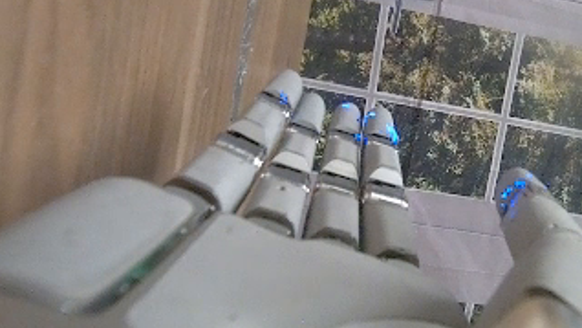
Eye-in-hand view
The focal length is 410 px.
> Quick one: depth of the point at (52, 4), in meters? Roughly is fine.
0.14 m, roughly.
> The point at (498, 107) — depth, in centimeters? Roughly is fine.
The point at (498, 107) sits about 54 cm away.
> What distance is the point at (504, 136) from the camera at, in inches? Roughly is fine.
About 21 in from the camera.
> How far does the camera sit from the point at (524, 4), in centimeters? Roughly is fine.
The depth is 51 cm.
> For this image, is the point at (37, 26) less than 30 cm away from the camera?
yes
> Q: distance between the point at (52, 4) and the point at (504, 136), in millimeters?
About 550 mm.
